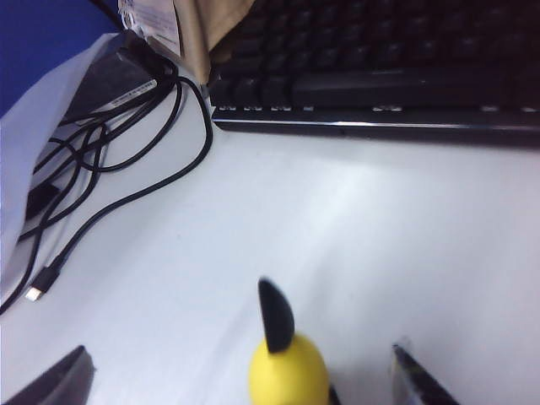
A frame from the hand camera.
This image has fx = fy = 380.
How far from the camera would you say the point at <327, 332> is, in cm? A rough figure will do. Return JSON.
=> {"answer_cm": 18}
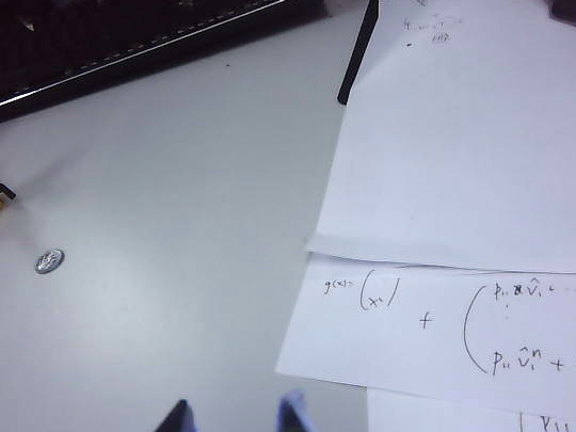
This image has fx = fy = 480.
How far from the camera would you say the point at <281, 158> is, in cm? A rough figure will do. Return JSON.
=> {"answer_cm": 32}
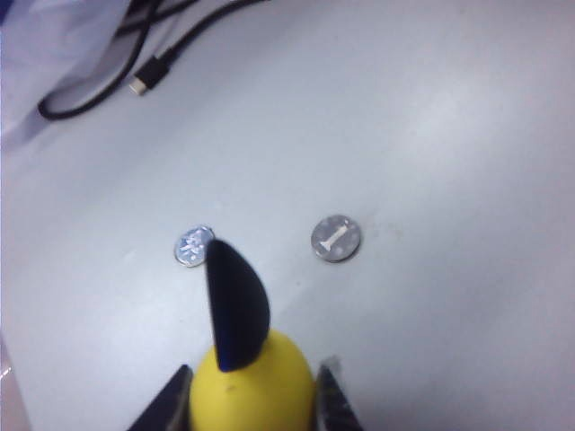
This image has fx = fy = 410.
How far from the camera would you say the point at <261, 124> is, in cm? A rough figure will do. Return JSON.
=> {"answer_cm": 19}
